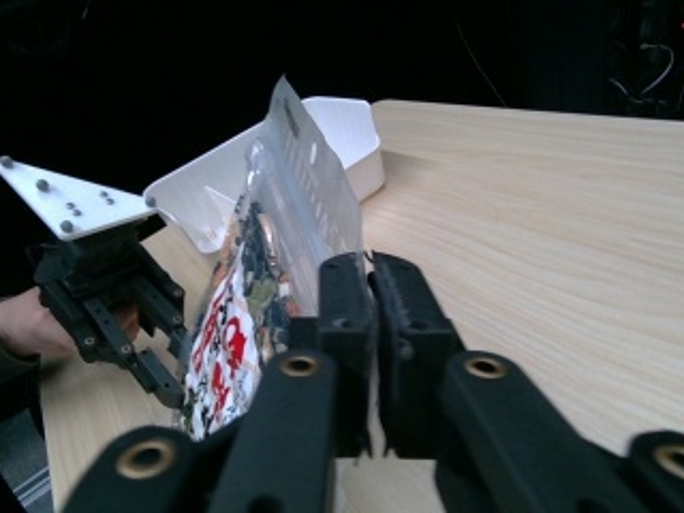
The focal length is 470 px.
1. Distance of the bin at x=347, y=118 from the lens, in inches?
It's about 20.8 inches away.
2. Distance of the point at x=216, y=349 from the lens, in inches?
It's about 7.9 inches away.
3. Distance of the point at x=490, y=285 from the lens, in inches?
It's about 13.7 inches away.
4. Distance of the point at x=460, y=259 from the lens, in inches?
It's about 15.0 inches away.
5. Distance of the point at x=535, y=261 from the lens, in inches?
It's about 13.9 inches away.
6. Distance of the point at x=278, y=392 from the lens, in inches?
It's about 2.5 inches away.
